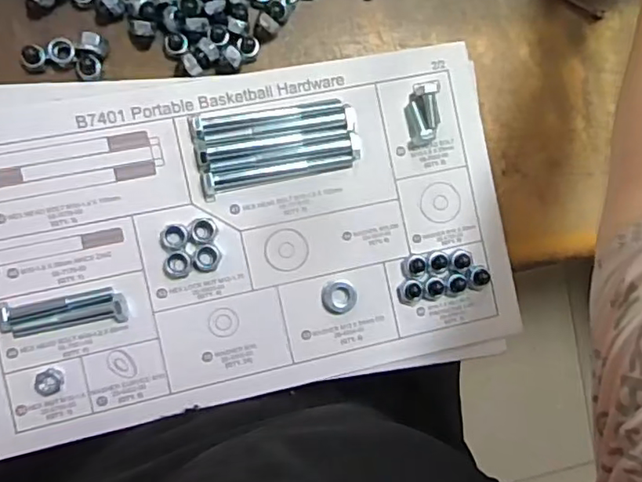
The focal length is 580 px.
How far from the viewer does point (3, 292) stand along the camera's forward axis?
383 mm

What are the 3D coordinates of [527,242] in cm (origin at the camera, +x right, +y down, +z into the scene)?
(16.5, 0.1, 45.4)

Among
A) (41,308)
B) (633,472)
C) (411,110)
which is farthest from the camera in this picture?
(411,110)

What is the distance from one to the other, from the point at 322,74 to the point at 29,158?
20.9 cm

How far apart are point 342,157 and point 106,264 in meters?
0.181

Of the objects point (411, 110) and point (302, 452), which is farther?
point (411, 110)

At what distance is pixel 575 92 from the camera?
456mm

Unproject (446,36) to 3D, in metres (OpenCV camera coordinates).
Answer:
(0.096, -0.156, 0.442)

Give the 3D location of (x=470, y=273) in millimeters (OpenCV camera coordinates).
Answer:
(111, 24, 422)

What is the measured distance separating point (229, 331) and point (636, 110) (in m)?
0.286

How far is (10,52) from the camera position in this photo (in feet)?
1.316

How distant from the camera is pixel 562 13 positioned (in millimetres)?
461

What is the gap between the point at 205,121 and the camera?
1.307 feet

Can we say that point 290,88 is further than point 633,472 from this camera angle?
Yes

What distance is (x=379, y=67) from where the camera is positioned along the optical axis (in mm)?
429

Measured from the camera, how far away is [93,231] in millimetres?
396

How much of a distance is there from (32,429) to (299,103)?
0.286 m

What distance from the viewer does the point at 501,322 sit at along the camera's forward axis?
1.410ft

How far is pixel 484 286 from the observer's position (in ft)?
1.408

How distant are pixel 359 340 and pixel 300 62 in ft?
0.683

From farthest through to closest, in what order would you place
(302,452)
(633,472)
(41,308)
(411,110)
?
(411,110), (41,308), (302,452), (633,472)

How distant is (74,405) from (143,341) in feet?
0.197
